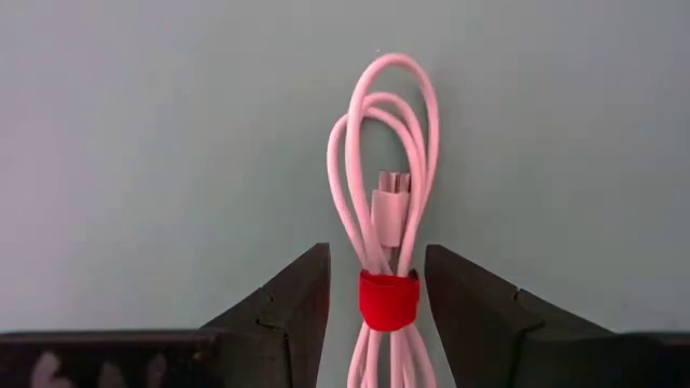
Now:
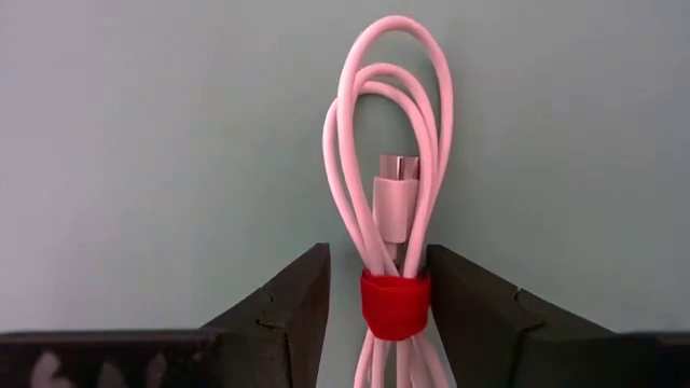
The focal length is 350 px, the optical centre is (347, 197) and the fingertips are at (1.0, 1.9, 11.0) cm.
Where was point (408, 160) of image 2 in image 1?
[402, 176]
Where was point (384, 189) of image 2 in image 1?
[381, 200]
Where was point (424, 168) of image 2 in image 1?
[414, 182]
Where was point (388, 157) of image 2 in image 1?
[386, 174]
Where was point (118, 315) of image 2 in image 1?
[126, 313]
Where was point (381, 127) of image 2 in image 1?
[376, 145]
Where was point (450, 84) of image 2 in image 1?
[437, 113]
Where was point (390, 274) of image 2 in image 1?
[386, 273]
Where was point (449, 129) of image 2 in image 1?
[437, 147]
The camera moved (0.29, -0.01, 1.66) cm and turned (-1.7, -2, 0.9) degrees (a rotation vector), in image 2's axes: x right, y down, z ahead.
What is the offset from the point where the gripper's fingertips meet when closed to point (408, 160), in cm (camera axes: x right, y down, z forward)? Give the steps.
Match in image 1: (402, 176)
Lens distortion: small
Corrected for the turn = (402, 176) rotated by (1.7, 2, -0.9) degrees = (414, 164)
Parallax in x = 414 - 408 = 6 px, too small to triangulate
Estimated depth ~ 10.5 cm
Right of the camera = (x - centre x) * depth / focal length = (408 - 347) * 10.5 / 350 = 1.8 cm
Down from the camera = (y - centre y) * depth / focal length = (160 - 197) * 10.5 / 350 = -1.1 cm
Offset = (right, down, depth) - fingertips = (1.8, -1.1, 10.5) - (1.0, 1.9, 11.0) = (0.8, -3.0, -0.5) cm
If I closed now, would that point be between the fingertips? no
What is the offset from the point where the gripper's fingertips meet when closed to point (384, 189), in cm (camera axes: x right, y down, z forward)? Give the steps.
Match in image 1: (381, 200)
Lens distortion: small
Corrected for the turn = (381, 200) rotated by (1.7, 2, -0.9) degrees = (393, 189)
Parallax in x = 393 - 384 = 9 px, too small to triangulate
Estimated depth ~ 10.3 cm
Right of the camera = (x - centre x) * depth / focal length = (384 - 347) * 10.3 / 350 = 1.1 cm
Down from the camera = (y - centre y) * depth / focal length = (189 - 197) * 10.3 / 350 = -0.2 cm
Offset = (right, down, depth) - fingertips = (1.1, -0.2, 10.3) - (1.0, 1.9, 11.0) = (0.1, -2.1, -0.7) cm
If I closed now, would that point be between the fingertips? no
